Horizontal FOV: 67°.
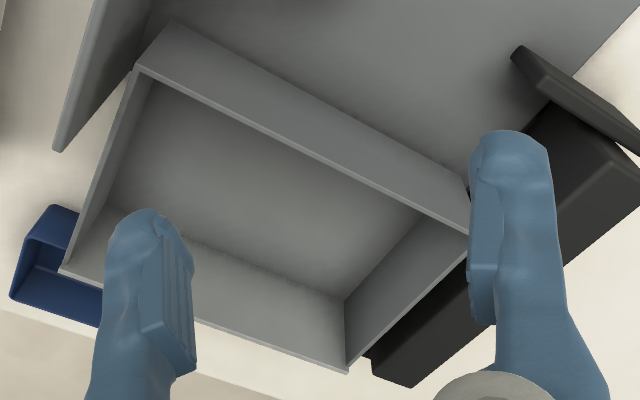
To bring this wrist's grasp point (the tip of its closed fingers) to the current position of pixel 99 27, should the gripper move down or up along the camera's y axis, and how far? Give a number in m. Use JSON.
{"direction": "up", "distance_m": 0.078}

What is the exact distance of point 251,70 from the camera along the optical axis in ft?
1.052

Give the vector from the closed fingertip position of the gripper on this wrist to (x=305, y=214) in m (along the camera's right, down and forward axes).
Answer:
(-0.012, 0.011, 0.281)

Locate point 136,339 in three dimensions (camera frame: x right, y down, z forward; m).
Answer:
(-0.034, 0.026, 0.091)

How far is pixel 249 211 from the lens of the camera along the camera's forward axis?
1.322 feet

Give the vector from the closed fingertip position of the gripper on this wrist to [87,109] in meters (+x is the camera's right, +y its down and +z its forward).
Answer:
(-0.128, -0.051, 0.144)

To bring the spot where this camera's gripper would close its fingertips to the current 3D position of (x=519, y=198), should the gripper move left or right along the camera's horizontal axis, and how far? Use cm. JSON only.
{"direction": "right", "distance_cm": 3.8}

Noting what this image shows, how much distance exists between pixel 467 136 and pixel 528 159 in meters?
0.287

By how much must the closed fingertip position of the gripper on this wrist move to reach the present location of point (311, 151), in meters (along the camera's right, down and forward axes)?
(-0.005, -0.030, 0.162)

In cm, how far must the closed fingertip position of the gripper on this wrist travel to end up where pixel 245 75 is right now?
21.0

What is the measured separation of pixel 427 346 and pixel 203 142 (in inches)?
9.55

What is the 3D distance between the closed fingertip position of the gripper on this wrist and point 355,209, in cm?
27.9

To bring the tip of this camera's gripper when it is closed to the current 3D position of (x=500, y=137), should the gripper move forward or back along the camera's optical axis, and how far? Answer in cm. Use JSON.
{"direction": "back", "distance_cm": 2.0}

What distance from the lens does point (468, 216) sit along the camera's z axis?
1.102ft

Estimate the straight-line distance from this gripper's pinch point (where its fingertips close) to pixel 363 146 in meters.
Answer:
0.210

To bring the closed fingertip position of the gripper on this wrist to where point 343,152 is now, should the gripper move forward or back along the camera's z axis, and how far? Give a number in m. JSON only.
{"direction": "forward", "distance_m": 0.182}

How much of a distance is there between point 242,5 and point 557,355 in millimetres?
303

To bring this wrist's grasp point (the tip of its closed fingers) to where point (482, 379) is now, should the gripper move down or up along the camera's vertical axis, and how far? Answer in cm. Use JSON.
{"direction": "down", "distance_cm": 2.3}

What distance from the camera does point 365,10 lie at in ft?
1.045

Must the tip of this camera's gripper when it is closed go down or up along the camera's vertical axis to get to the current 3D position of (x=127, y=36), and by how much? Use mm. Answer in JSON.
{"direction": "up", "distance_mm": 96}
